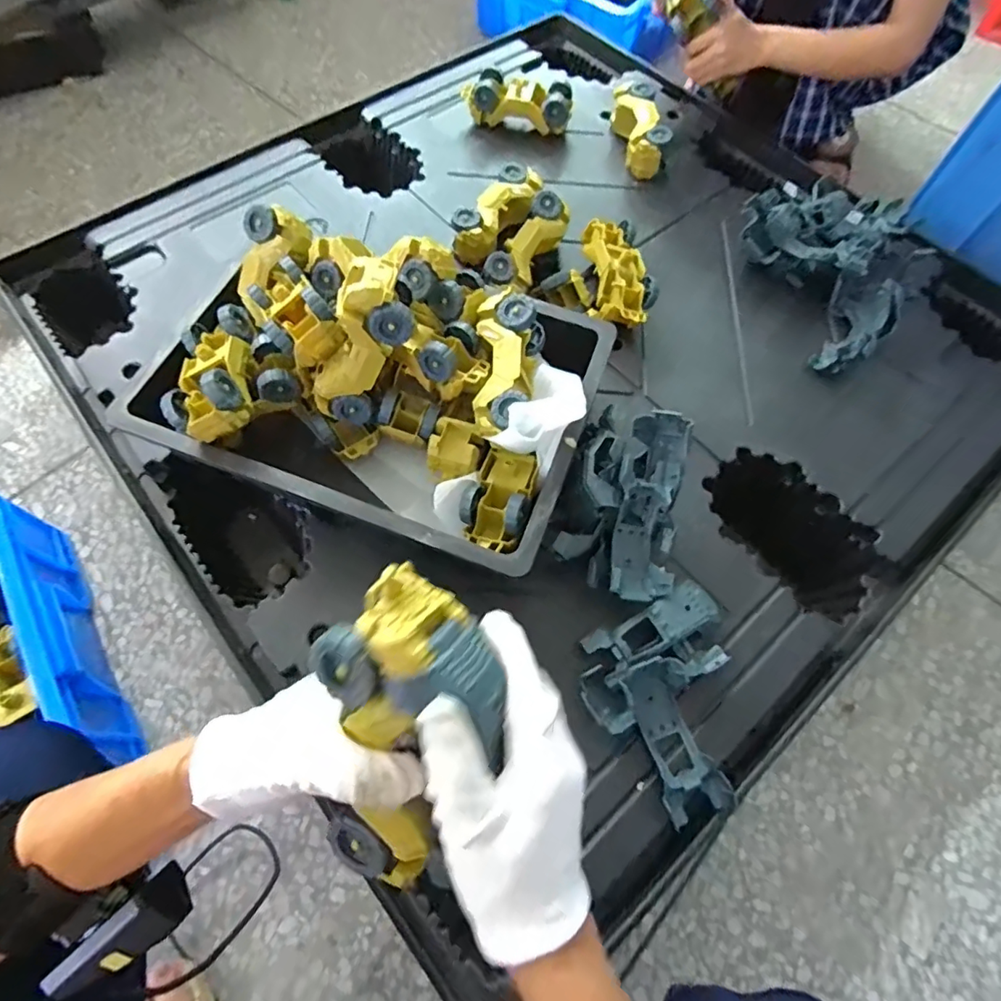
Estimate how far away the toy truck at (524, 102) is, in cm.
85.9
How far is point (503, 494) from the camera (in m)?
0.51
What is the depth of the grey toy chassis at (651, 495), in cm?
54.6
